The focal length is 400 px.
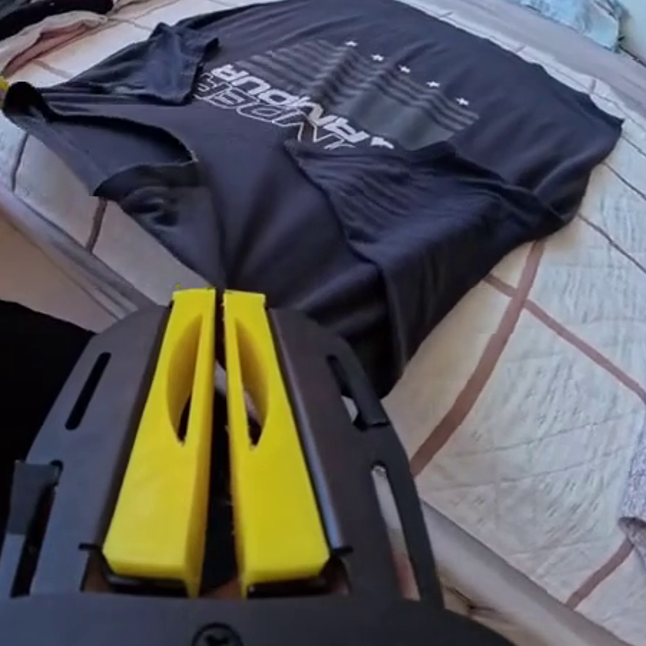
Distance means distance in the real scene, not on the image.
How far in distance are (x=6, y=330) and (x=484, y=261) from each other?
43.0cm

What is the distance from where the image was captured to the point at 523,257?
13.43 inches

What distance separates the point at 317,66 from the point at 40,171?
0.365 meters

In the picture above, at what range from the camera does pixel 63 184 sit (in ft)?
1.154

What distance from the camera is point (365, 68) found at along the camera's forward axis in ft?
1.607

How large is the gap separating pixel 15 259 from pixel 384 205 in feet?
3.515

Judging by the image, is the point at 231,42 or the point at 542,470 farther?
the point at 231,42

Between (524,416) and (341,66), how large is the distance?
0.459 meters

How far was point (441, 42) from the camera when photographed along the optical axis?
61.3 cm

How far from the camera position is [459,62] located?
0.564m

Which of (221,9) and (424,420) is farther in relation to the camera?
(221,9)

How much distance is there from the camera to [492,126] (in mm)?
460

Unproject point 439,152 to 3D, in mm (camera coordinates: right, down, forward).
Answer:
(117, -162, 368)

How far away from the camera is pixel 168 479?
0.064 metres

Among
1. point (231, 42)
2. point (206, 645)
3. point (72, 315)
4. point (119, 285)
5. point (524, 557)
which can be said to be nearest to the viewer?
point (206, 645)

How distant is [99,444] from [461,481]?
25.8 centimetres

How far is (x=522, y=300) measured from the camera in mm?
314

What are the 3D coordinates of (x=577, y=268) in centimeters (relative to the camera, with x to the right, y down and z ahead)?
(24.6, -5.3, 35.1)

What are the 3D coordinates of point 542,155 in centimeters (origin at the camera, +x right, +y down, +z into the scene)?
(28.0, -20.5, 45.1)

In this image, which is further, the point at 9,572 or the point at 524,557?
the point at 524,557

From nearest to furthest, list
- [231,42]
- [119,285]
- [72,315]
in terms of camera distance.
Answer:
[119,285] → [231,42] → [72,315]

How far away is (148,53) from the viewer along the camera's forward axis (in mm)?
451

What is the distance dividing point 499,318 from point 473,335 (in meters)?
0.029
